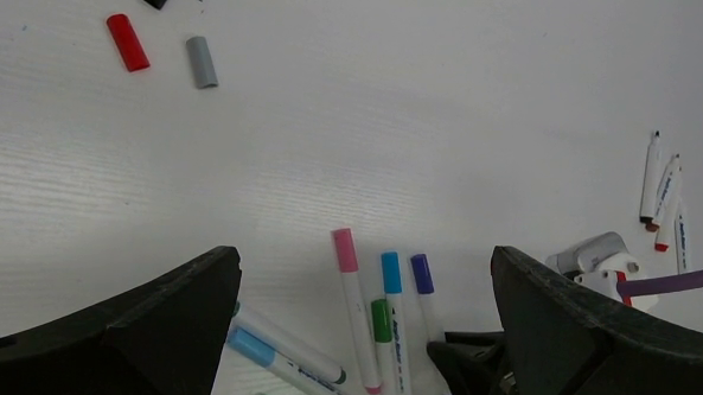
pointing line of jaws within 50 millimeters of the grey cap
Yes or no?
no
